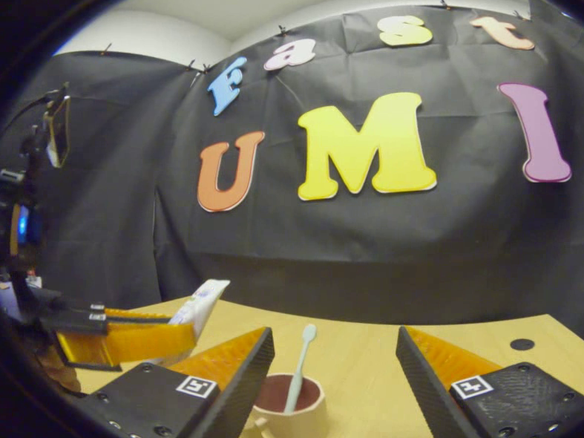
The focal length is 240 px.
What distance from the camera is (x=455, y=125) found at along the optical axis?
0.41m

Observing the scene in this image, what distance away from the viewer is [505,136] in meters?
0.33

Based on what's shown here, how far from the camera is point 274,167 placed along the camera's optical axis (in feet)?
2.20

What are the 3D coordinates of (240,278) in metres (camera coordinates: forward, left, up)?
(0.677, 0.156, -0.196)

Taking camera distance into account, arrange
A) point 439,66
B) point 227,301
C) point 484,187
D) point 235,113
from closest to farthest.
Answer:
point 484,187 < point 439,66 < point 227,301 < point 235,113

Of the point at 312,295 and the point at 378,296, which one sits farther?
the point at 312,295

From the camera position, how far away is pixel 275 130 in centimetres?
69.2

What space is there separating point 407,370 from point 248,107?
92.2 centimetres

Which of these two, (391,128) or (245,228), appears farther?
(245,228)

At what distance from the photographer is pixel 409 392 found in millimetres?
212

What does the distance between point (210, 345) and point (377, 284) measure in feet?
1.29

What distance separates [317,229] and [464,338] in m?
0.43

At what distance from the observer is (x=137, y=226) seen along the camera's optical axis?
0.89 m

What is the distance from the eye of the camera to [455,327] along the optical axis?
35.8cm

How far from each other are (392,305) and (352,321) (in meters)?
0.11

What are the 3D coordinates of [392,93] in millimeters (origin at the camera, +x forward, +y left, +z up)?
(502, -244, 381)

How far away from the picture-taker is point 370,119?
0.53 m
